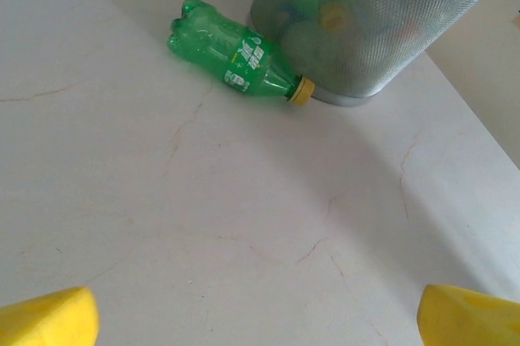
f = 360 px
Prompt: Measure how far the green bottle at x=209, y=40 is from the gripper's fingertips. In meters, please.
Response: 0.320

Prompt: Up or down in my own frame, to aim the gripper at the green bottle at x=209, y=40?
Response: up

